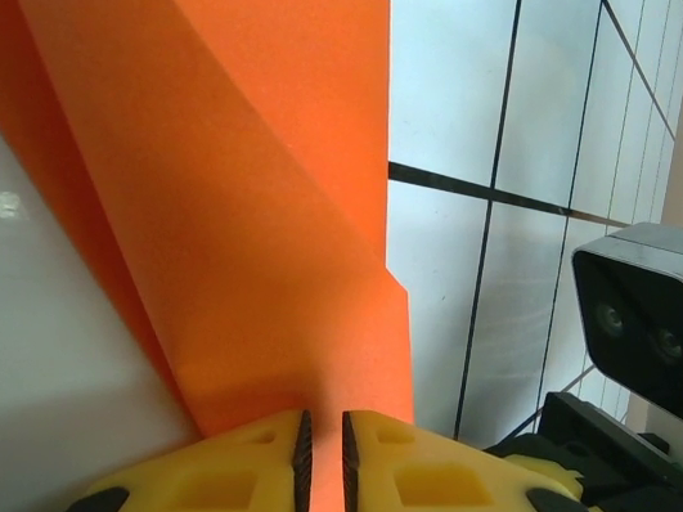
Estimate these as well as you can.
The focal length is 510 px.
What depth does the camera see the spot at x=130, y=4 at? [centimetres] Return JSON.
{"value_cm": 6}
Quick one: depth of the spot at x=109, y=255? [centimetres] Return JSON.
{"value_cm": 6}
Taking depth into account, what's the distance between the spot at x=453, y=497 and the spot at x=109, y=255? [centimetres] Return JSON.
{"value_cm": 6}
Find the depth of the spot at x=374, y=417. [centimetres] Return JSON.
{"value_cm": 9}
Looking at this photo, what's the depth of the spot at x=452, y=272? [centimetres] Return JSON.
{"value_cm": 15}
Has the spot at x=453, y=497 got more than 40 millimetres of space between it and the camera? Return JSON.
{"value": true}
